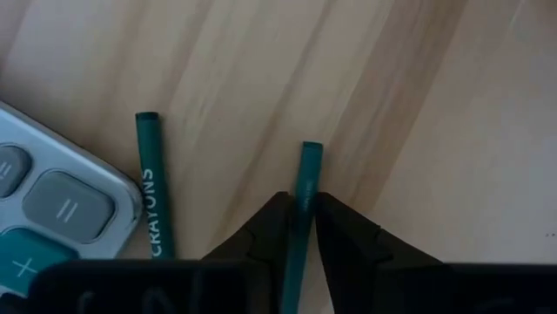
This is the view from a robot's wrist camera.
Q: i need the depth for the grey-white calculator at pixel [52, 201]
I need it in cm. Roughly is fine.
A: ~8 centimetres
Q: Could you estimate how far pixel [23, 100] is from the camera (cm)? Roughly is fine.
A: ~9 centimetres
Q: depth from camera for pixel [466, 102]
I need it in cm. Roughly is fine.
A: ~10 centimetres
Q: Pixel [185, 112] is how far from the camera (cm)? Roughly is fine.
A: ~9 centimetres
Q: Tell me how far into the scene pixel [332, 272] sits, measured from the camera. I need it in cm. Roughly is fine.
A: ~8 centimetres
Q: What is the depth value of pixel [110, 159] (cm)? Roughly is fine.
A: ~9 centimetres
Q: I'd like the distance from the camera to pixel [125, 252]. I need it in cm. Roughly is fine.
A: ~10 centimetres
